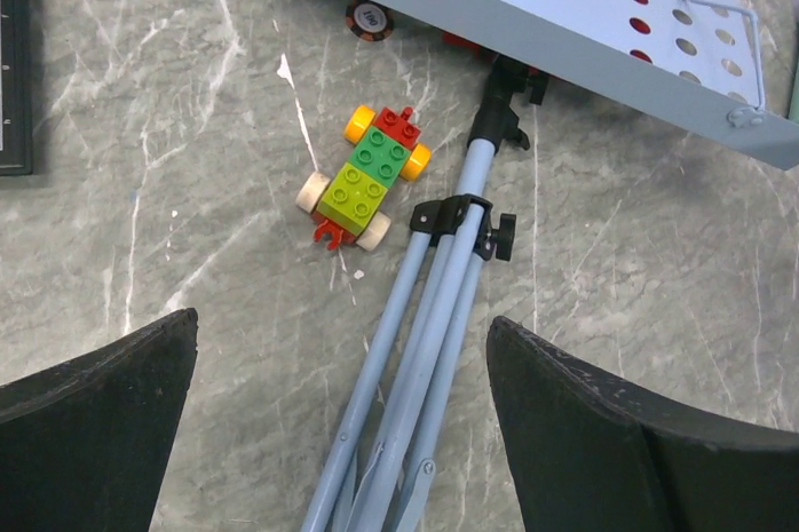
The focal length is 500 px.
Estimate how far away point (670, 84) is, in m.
0.318
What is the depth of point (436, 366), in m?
0.296
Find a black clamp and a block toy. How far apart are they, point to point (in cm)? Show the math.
Black clamp: pixel (438, 214), depth ≈ 34.1 cm
Block toy: pixel (340, 200), depth ≈ 29.9 cm
Difference across the image ≈ 6.6 cm
Depth difference = 34.1 - 29.9 = 4.2 cm
Straight-line distance = √(difference across the image² + depth difference²) = √(6.6² + 4.2²) = 7.8 cm
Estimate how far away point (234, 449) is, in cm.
29.7
